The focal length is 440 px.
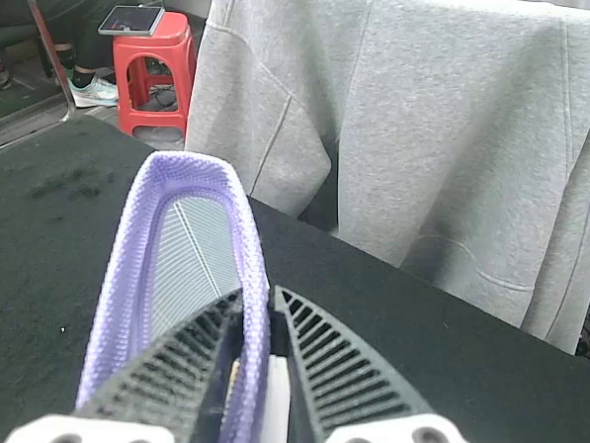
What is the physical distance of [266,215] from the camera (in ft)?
1.948

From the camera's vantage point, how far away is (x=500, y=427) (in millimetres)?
405

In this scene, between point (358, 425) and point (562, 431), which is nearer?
point (358, 425)

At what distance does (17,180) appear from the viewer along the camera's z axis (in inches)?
24.90

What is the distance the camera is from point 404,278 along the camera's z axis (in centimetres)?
52.5

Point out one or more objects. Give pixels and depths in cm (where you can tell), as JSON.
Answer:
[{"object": "mesh pouch", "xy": [180, 190]}, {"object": "grey garment", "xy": [422, 135], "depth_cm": 51.8}, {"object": "red stool", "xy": [160, 61]}]

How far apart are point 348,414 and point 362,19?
0.481 m

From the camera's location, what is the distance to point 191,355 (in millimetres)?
107

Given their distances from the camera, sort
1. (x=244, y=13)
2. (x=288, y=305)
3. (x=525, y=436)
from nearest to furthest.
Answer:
(x=288, y=305) → (x=525, y=436) → (x=244, y=13)

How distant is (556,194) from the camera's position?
495mm

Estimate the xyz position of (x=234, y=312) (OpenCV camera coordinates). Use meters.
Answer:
(-0.018, 0.027, 0.129)

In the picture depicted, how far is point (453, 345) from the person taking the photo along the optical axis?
46.3 centimetres

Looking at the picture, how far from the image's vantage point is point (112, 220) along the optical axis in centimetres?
58.2

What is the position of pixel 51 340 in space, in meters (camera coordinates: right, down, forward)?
(-0.249, 0.122, 0.460)

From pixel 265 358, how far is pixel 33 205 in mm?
581

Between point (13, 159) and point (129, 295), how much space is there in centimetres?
63.9

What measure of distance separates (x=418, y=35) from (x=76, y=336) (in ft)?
1.559

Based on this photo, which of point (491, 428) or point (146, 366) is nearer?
point (146, 366)
